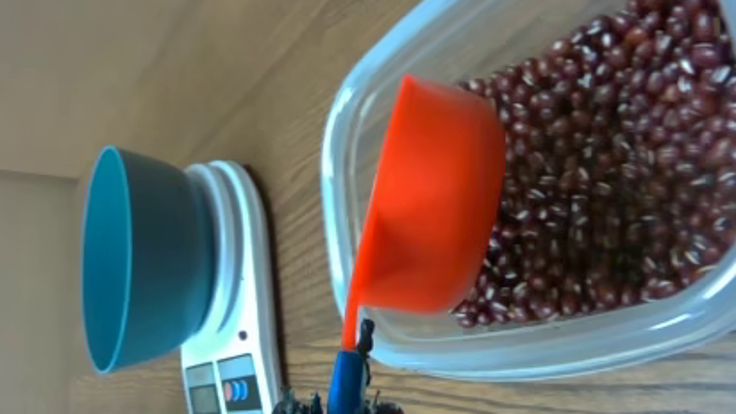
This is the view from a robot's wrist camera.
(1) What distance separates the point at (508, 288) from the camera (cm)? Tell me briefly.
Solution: 20.1 cm.
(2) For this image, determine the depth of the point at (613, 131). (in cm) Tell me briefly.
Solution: About 19.0 cm from the camera.
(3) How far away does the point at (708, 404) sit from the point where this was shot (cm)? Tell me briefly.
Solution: Roughly 18.1 cm.
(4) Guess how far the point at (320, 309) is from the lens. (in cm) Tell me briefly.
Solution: Approximately 36.9 cm.
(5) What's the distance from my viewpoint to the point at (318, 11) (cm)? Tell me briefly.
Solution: Somewhere near 39.9 cm.
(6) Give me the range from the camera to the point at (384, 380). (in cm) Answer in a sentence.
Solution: I'd estimate 31.2 cm.
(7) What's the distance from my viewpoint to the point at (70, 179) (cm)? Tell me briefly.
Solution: 115.4 cm from the camera.
